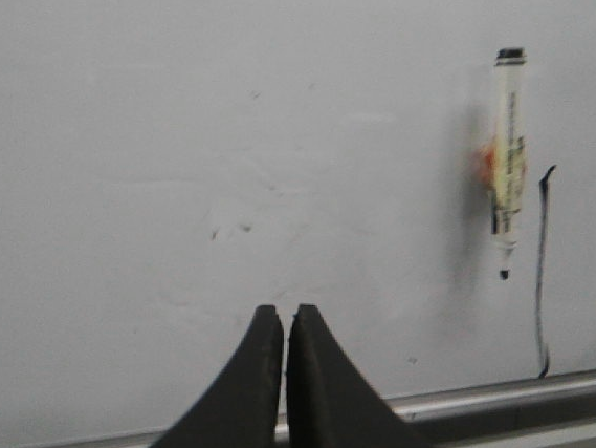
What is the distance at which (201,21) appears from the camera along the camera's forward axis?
0.817 ft

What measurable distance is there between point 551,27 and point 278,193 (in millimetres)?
191

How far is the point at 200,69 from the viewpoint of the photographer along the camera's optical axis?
0.25 metres

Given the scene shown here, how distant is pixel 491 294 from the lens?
340mm

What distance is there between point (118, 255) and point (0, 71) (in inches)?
4.02

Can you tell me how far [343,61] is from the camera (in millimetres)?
274

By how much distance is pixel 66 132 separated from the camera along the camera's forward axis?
0.805 ft

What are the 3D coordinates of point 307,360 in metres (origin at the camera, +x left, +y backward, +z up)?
(-0.002, -0.089, -0.023)

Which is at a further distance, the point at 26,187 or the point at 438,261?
the point at 438,261

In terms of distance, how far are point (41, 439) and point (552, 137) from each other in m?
0.34

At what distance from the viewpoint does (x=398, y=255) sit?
0.31 metres

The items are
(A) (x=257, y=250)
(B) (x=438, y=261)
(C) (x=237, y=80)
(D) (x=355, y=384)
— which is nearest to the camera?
(D) (x=355, y=384)

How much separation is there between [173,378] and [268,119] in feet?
0.50

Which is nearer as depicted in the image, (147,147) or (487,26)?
(147,147)

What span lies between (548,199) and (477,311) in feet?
0.28

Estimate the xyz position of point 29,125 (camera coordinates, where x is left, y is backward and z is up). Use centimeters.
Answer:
(12.6, -24.1, 4.6)

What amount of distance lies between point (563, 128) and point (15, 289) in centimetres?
32.6

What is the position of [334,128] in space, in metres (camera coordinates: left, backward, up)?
(-0.020, -0.282, 0.052)

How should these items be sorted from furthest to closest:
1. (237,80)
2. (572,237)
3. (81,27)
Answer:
(572,237) > (237,80) > (81,27)

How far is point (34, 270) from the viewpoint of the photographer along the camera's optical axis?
10.14 inches

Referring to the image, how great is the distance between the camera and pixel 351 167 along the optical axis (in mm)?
290

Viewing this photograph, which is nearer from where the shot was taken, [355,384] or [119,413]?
[355,384]

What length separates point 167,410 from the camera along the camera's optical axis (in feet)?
0.98
